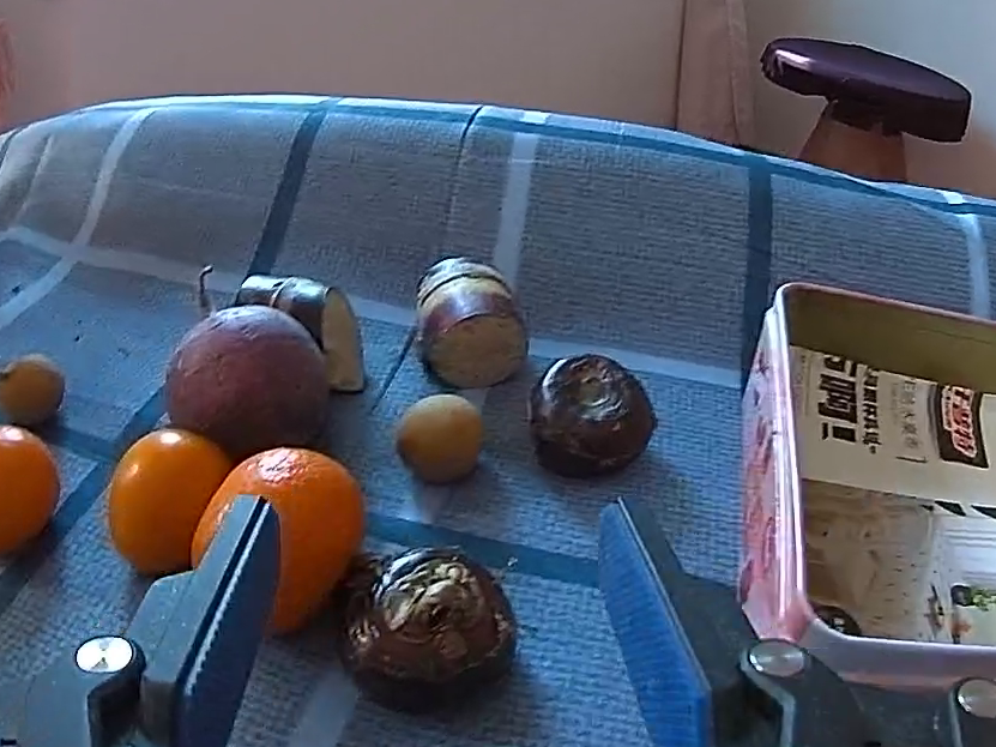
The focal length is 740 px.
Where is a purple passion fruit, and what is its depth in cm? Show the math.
Pixel: (247, 381)
Opposite edges: (163, 398), (326, 363)
Apparent size = sqrt((326 - 163)^2 + (398 - 363)^2) = 167 px
Physical size: about 5.0 cm
Depth = focal length * physical size / apparent size = 740 * 5.0 / 167 = 22.2 cm
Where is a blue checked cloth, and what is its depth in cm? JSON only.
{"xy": [547, 241], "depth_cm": 30.1}
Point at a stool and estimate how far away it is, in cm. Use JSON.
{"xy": [864, 103], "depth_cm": 156.7}
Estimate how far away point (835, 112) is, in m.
1.686
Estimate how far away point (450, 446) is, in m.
0.216
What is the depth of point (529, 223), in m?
0.305
